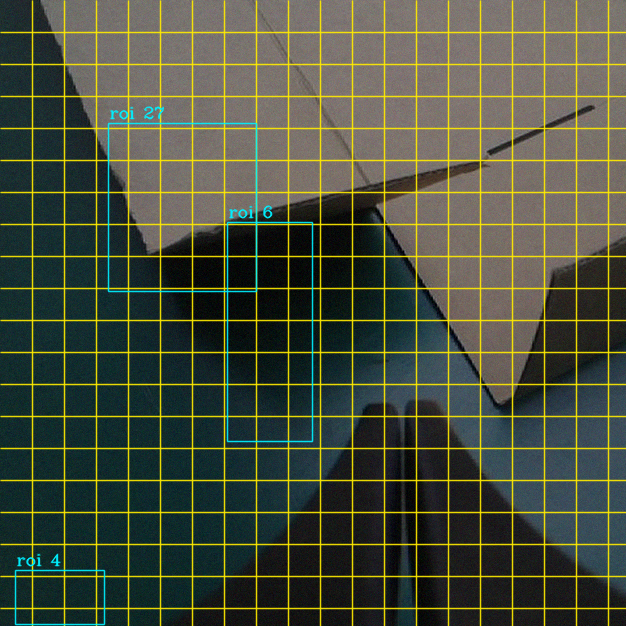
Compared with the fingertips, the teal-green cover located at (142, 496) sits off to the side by 9.1 cm left.
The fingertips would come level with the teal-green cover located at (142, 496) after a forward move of 8.9 cm.
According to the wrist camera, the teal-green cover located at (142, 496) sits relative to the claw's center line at 8.1 cm down.
